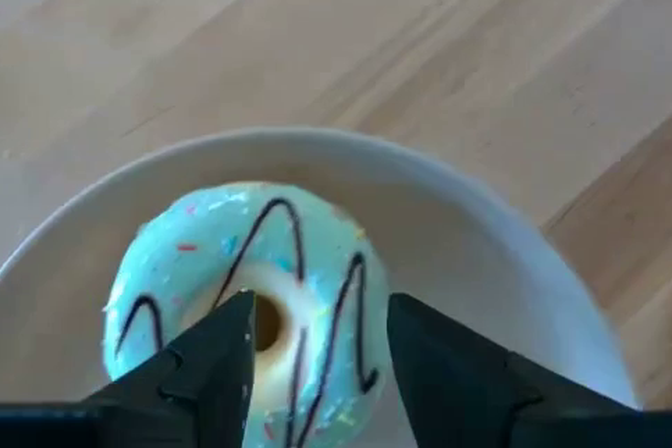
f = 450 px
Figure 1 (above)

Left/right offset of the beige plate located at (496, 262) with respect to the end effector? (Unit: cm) Looks like 6.0 centimeters to the right.
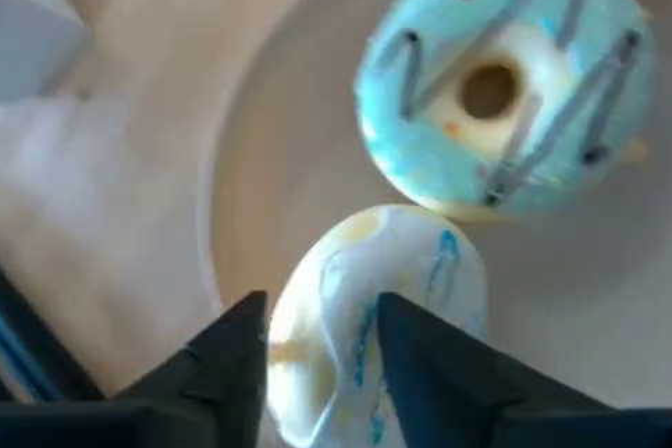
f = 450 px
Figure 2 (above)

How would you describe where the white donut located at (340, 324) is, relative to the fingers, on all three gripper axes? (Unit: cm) The fingertips need to go 0.2 centimeters to the right, 0.1 centimeters down and 0.3 centimeters back.
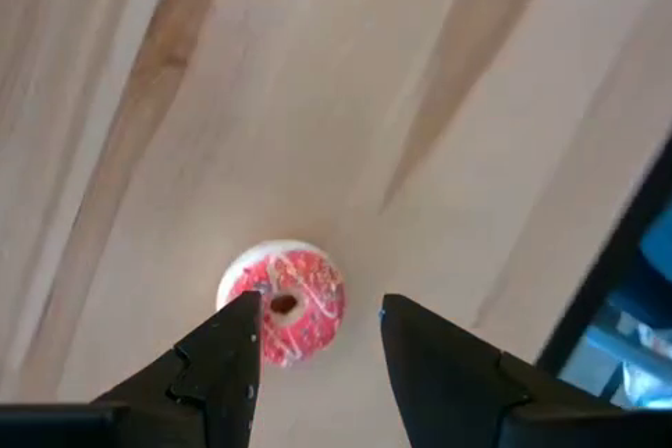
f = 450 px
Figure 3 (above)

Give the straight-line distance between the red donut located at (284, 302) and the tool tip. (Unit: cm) I'd put it at 6.8 centimeters.
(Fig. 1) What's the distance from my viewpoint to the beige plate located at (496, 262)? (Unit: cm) 15.3 centimeters.
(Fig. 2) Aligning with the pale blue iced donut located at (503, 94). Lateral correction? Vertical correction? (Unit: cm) 5.7 centimeters to the right and 4.9 centimeters up, then it's aligned.
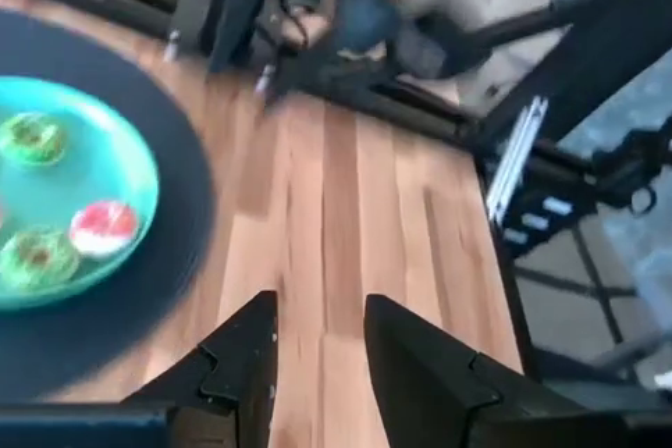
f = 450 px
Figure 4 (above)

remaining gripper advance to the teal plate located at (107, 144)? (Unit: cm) 29.9 centimeters more.
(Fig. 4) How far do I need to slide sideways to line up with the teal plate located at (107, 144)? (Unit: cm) Roughly 17.1 centimeters to the left for the teal plate located at (107, 144).
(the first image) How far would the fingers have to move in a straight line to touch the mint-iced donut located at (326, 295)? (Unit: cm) That's about 1.2 centimeters.
